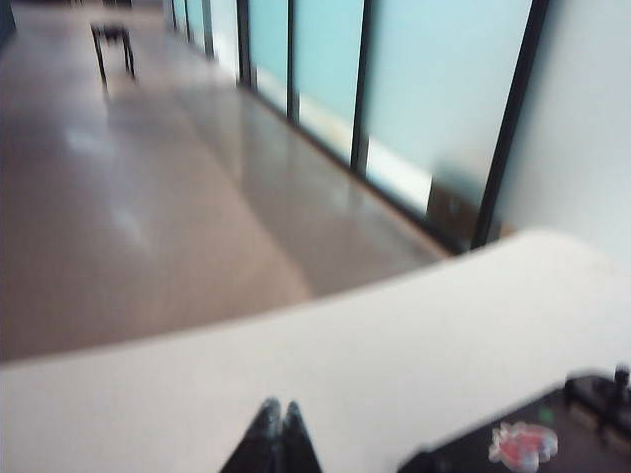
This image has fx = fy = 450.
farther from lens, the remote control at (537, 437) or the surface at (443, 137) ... surface at (443, 137)
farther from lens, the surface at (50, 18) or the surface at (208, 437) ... surface at (50, 18)
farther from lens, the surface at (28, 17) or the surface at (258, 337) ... surface at (28, 17)
